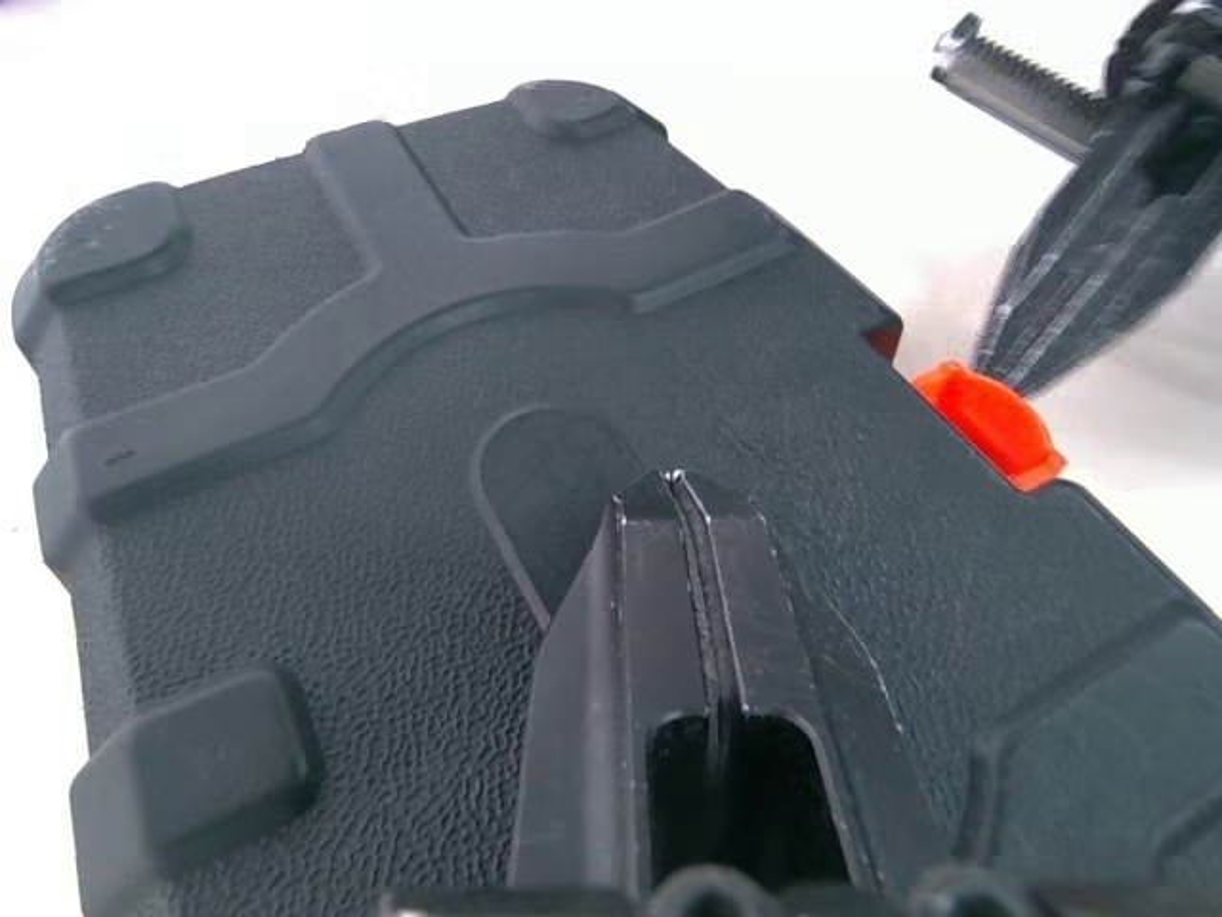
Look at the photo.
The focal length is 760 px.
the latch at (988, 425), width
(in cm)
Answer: 1.2cm
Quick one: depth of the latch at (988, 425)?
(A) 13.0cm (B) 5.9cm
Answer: (A)
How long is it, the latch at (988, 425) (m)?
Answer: 0.027m
